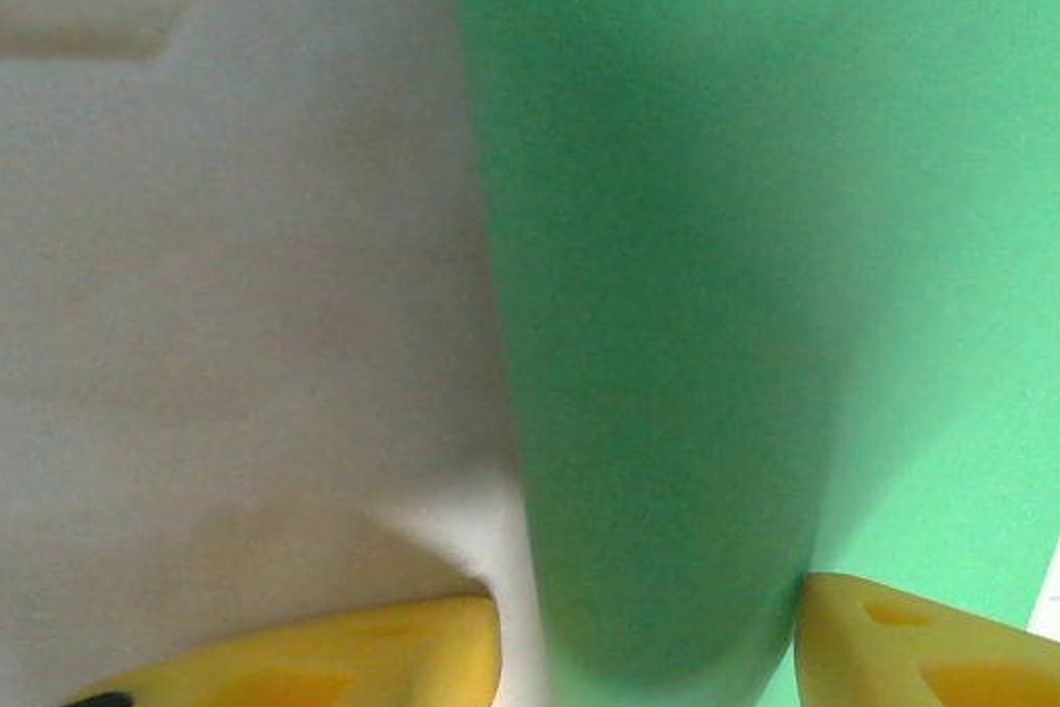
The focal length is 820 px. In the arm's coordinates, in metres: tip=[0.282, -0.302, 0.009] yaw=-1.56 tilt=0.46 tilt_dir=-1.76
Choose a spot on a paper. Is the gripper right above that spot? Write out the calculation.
Paper: at (851, 181)
Going straight down, the gripper lands at: (635, 610)
Offset right in the picture ≈ 0.023 m
Offset up in the picture ≈ 0.049 m
Picture right, in the arm's axes = (cos(yaw), sin(yaw)) = (cos(-1.56), sin(-1.56)) = (0.011, -1.000)
Picture up, in the arm's axes = (-sin(yaw), cos(yaw)) = (1.000, 0.011)
Move = offset right · picture right + offset up · picture up = 0.023 · (0.011, -1.000) + 0.049 · (1.000, 0.011) = (0.049, -0.022) m
New position = tip + move = (0.282, -0.302) + (0.049, -0.022) = (0.331, -0.324) m
Distance to move = √(0.049² + (-0.022)²) = 0.054 m
Lined up (within 0.02 m)? 0.054 ≥ 0.02, so no
